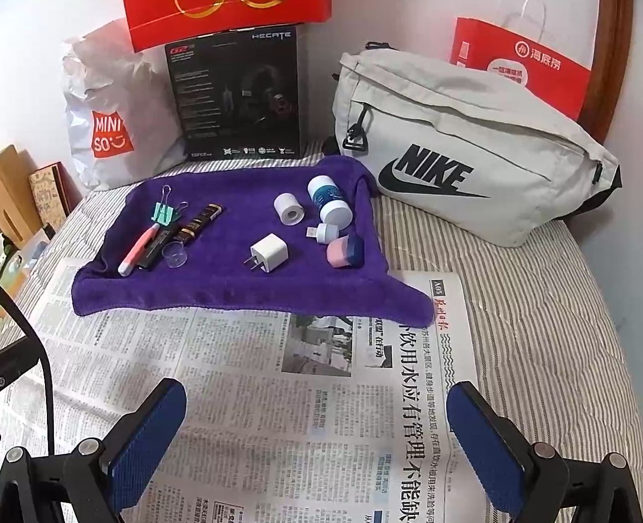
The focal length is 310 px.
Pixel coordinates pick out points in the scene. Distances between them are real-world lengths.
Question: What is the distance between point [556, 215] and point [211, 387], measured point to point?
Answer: approx. 44.3 centimeters

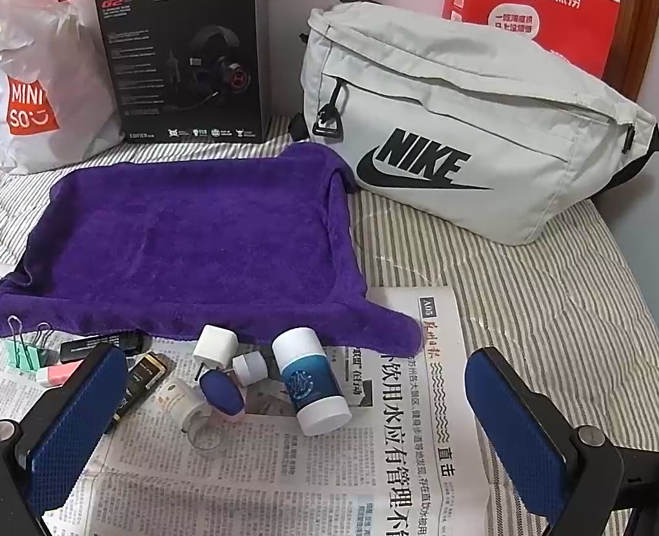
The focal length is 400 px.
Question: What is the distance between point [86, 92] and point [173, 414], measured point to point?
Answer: approx. 43.0 centimeters

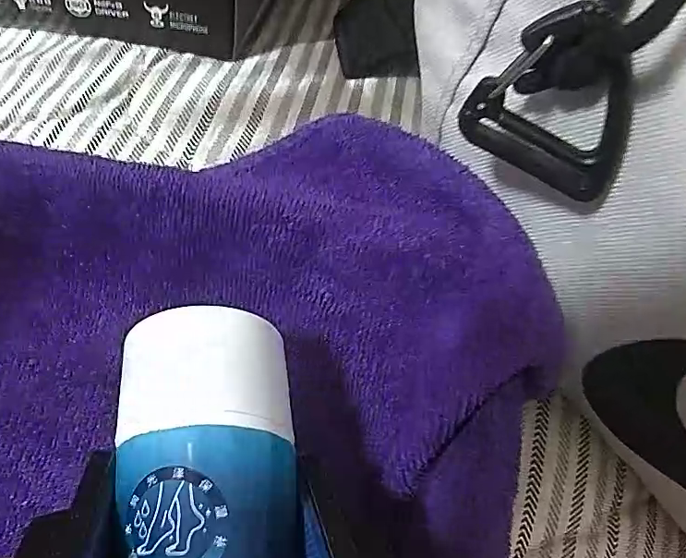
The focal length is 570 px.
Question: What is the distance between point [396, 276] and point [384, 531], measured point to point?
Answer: approx. 5.7 centimeters

